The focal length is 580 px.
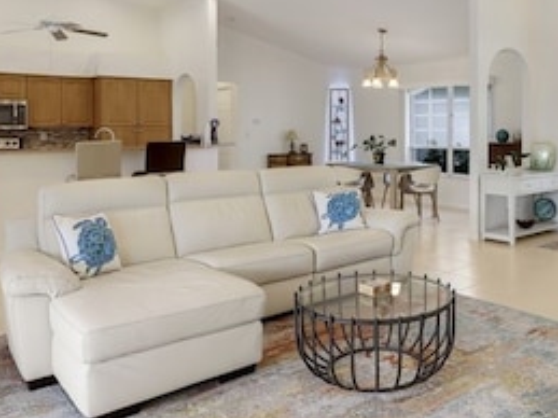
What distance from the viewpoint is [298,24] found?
347 inches

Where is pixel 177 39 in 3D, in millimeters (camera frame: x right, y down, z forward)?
(-1529, -2683, 9261)

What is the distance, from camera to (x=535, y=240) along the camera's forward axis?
6240 mm

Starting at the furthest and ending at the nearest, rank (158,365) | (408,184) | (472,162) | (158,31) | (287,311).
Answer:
(158,31) > (408,184) > (472,162) > (287,311) > (158,365)

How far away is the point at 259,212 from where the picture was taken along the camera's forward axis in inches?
178

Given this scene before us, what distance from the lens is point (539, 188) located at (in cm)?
620

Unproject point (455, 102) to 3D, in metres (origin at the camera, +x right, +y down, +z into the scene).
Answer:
(2.83, -1.70, 8.81)

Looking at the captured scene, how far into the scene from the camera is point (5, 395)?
339cm

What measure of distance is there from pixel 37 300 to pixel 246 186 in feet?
5.67

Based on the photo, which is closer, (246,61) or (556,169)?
(556,169)

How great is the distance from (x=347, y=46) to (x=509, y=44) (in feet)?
11.4

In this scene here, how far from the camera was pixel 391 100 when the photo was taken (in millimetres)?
10048

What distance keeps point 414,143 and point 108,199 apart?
673 cm

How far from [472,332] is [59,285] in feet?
7.82

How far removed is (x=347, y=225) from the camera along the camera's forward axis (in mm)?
4615

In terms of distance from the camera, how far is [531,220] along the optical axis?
6.51 m

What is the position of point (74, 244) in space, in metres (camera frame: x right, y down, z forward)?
(-1.12, 0.17, 3.64)

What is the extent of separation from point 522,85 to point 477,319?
412 centimetres

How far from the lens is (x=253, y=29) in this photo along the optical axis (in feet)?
32.0

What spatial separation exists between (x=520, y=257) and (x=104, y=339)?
4.12 meters

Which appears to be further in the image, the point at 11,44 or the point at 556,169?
the point at 11,44

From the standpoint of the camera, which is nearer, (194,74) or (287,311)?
(287,311)

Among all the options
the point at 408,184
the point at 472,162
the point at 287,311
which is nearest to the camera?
the point at 287,311
